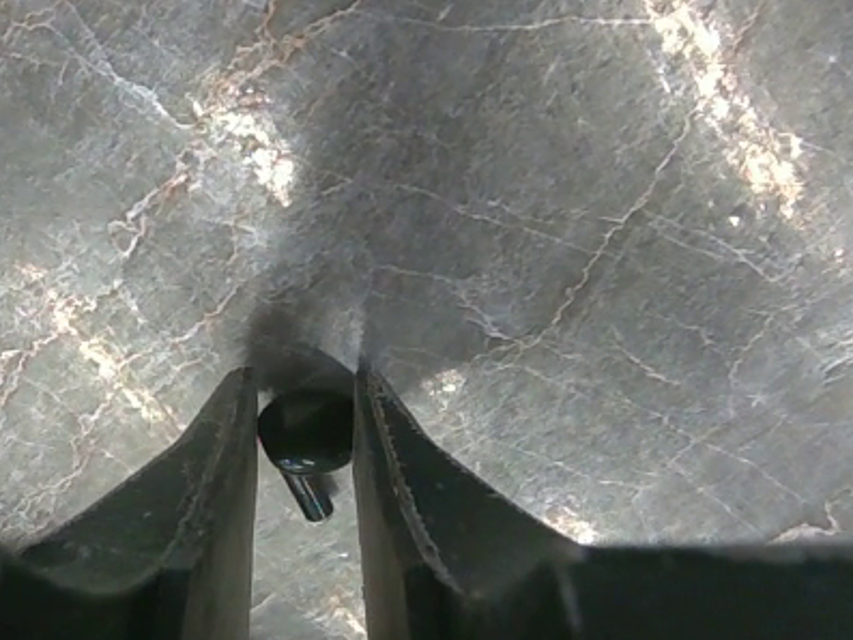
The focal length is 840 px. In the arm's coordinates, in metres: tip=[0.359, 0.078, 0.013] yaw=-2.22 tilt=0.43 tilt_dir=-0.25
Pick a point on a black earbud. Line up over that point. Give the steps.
Black earbud: pixel (306, 422)
Where the gripper would land: (308, 385)
Gap right in the picture ≈ 0.001 m
Gap up in the picture ≈ -0.006 m
Picture right, in the arm's axes = (cos(yaw), sin(yaw)) = (cos(-2.22), sin(-2.22)) = (-0.605, -0.797)
Picture up, in the arm's axes = (-sin(yaw), cos(yaw)) = (0.797, -0.605)
Move = gap right * picture right + gap up * picture up = 0.001 * (-0.605, -0.797) + (-0.006) * (0.797, -0.605) = (-0.005, 0.003) m
Target = tip + move = (0.359, 0.078) + (-0.005, 0.003) = (0.354, 0.081) m
Length of the move = sqrt((-0.005)^2 + 0.003^2) = 0.006 m
Already lined up (within 0.02 m)? 0.006 < 0.02, so yes
